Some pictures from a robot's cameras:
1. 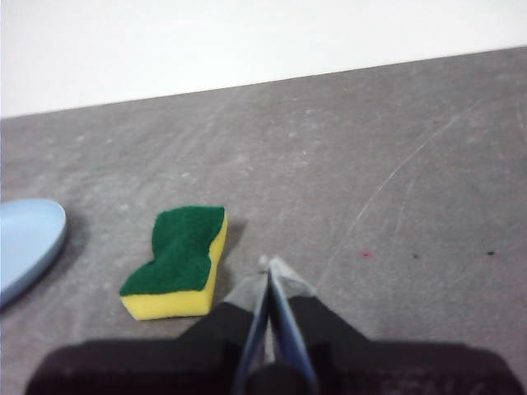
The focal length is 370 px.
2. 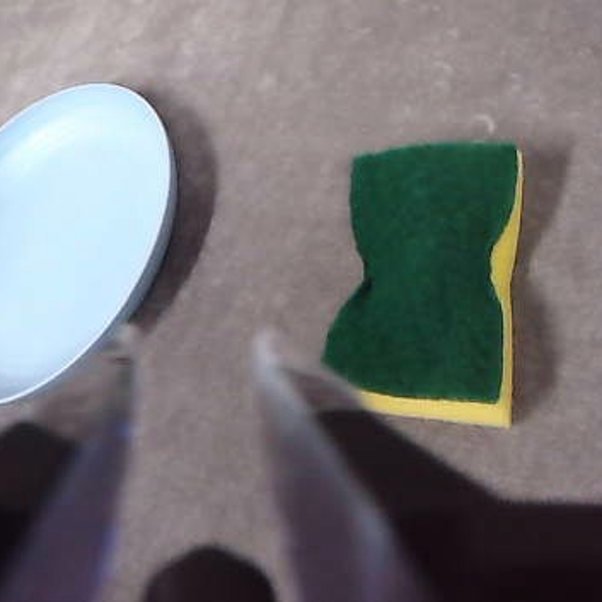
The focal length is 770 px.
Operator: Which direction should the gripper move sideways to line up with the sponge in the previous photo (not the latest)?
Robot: left
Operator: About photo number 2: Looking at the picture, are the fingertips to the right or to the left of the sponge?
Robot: left
